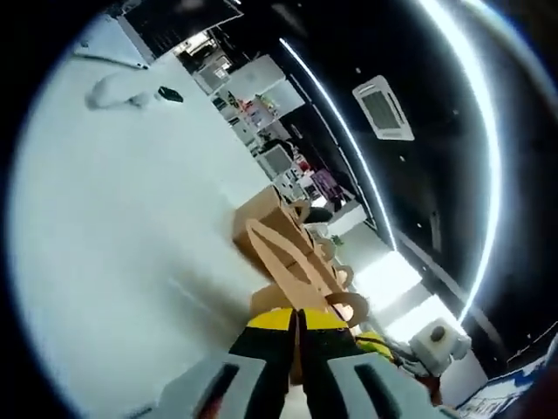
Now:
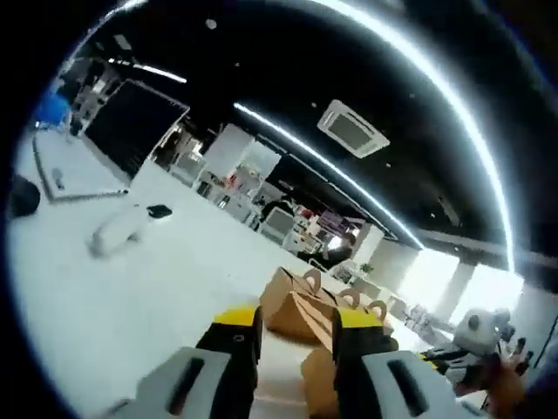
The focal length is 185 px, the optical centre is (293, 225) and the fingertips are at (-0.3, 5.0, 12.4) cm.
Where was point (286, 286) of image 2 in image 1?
[272, 204]
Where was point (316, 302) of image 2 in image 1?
[297, 233]
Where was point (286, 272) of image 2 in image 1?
[277, 192]
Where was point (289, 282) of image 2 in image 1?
[278, 201]
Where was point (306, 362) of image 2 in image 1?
[257, 296]
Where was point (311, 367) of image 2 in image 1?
[260, 305]
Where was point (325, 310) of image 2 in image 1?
[302, 244]
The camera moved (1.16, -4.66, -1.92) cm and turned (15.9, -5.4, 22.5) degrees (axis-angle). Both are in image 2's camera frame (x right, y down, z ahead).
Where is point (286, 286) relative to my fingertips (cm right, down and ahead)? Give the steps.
Match in image 1: (272, 204)
Lens distortion: too large to triangulate
Estimated depth ≈ 28.0 cm
Right of the camera ≈ -1.1 cm
Down from the camera ≈ 9.7 cm
From the fingertips = (right, down, depth) − fingertips = (-1.1, 9.7, 28.0) − (-0.3, 5.0, 12.4) = (-0.8, 4.7, 15.6) cm
Would closing now pinch that exact spot? no
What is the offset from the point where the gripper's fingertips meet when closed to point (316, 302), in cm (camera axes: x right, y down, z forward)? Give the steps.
Match in image 1: (297, 233)
Lens distortion: too large to triangulate
Estimated depth ≈ 27.0 cm
Right of the camera ≈ 3.7 cm
Down from the camera ≈ 12.1 cm
From the fingertips = (right, down, depth) − fingertips = (3.7, 12.1, 27.0) − (-0.3, 5.0, 12.4) = (4.0, 7.1, 14.6) cm
Would closing now pinch that exact spot? no
